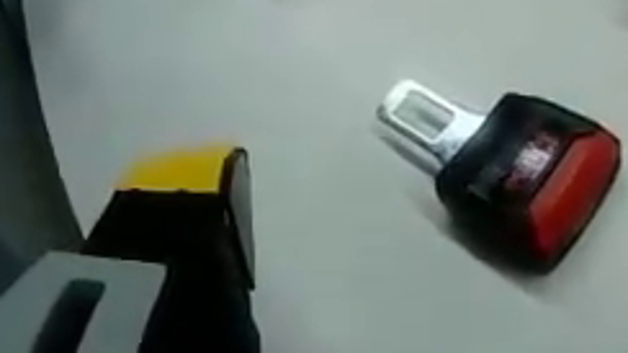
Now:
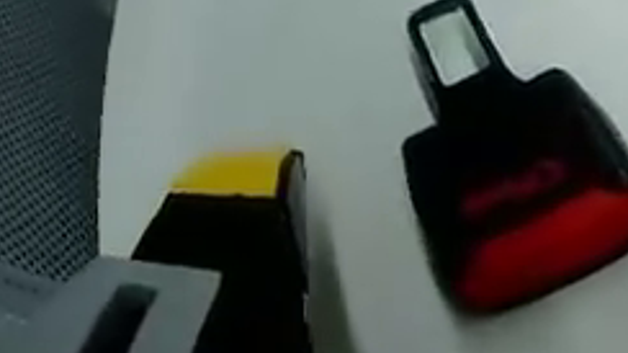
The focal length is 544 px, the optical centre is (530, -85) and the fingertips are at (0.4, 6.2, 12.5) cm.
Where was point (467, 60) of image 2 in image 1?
[437, 121]
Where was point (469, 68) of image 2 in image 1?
[442, 125]
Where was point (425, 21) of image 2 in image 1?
[390, 107]
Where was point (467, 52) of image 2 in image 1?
[434, 115]
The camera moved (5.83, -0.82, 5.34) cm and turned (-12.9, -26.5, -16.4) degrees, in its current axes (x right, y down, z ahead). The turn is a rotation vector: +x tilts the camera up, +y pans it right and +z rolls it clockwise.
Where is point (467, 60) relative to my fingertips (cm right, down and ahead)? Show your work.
Match in image 1: (437, 121)
Lens distortion: large, but it has little effect on this depth
Corrected for the turn = (437, 121) rotated by (12.9, 26.5, 16.4) degrees = (654, -6)
Disparity in x = 654 - 467 = 187 px
Pixels from centre = 654 - 530 = 124 px
Depth = (focal length × move right - pixels from centre × move ahead) / disparity = (544 × 5.83 - 124 × 5.34) / 187 = (3171.52 - 662.16) / 187 = 2509.36 / 187 = 13.4 cm
Right of the camera = (x - centre x) × depth / focal length = (467 - 530) × 13.4 / 544 = -1.6 cm
Down from the camera = (y - centre y) × depth / focal length = (60 - (-85)) × 13.4 / 544 = 3.6 cm
From the fingertips = (right, down, depth) - fingertips = (-1.6, 3.6, 13.4) - (0.4, 6.2, 12.5) = (-2.0, -2.6, 0.9) cm
Between the fingers? no
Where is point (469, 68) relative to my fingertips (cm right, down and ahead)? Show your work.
Match in image 1: (442, 125)
Lens distortion: large, but it has little effect on this depth
Corrected for the turn = (442, 125) rotated by (12.9, 26.5, 16.4) degrees = (657, -1)
Disparity in x = 657 - 469 = 188 px
Pixels from centre = 657 - 530 = 127 px
Depth = (focal length × move right - pixels from centre × move ahead) / disparity = (544 × 5.83 - 127 × 5.34) / 188 = (3171.52 - 678.18) / 188 = 2493.34 / 188 = 13.3 cm
Right of the camera = (x - centre x) × depth / focal length = (469 - 530) × 13.3 / 544 = -1.5 cm
Down from the camera = (y - centre y) × depth / focal length = (68 - (-85)) × 13.3 / 544 = 3.7 cm
From the fingertips = (right, down, depth) - fingertips = (-1.5, 3.7, 13.3) - (0.4, 6.2, 12.5) = (-1.9, -2.5, 0.8) cm
Between the fingers? no
